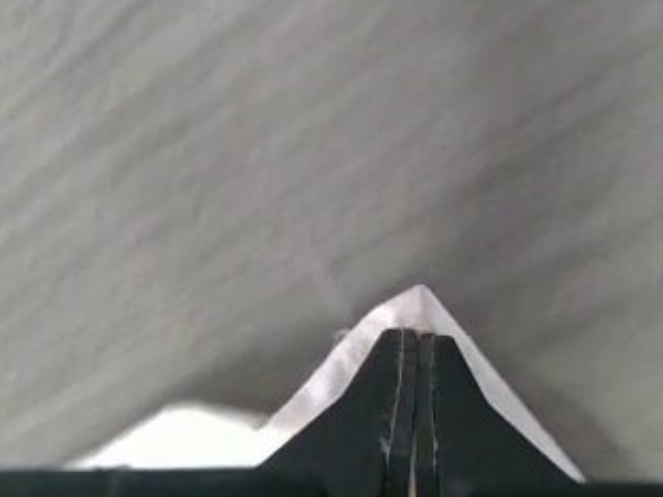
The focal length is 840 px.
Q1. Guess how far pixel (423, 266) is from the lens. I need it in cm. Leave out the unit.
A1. 15.3

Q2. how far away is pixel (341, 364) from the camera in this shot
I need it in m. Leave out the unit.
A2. 0.166

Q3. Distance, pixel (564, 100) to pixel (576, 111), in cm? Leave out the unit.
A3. 0.3

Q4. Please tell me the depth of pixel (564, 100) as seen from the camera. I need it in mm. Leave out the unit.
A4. 134

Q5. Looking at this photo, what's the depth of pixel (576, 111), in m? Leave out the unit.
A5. 0.134

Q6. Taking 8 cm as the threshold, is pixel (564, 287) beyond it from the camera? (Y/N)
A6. Y

